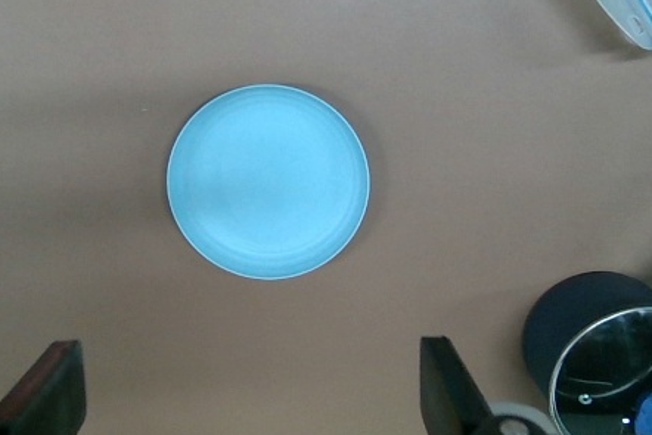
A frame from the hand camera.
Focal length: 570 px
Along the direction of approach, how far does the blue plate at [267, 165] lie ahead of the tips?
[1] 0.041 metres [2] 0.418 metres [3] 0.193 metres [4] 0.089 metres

2

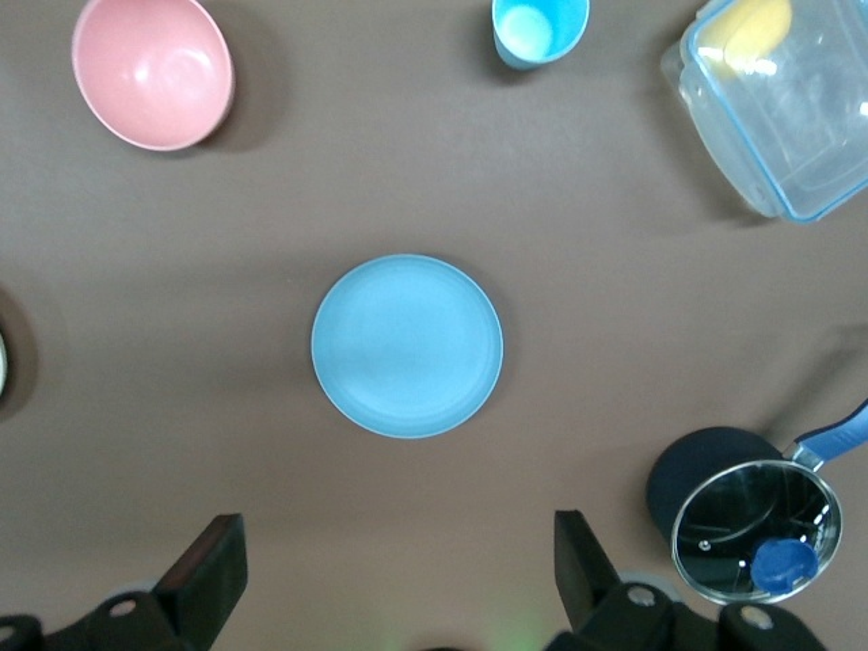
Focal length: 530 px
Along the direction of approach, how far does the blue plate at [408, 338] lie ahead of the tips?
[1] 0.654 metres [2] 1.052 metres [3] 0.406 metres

3

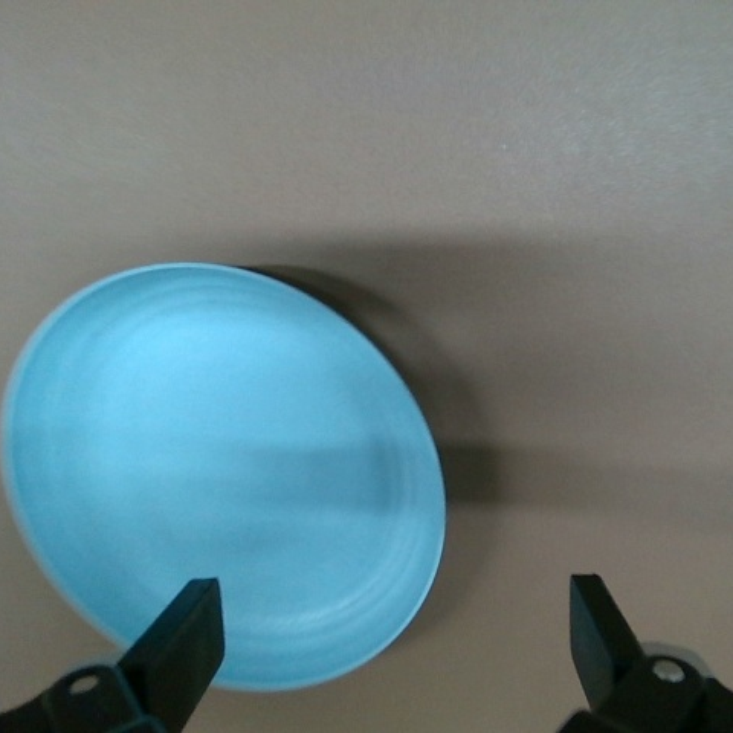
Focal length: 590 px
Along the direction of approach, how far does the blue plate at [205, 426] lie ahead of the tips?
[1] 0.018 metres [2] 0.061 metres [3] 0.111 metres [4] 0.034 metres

3

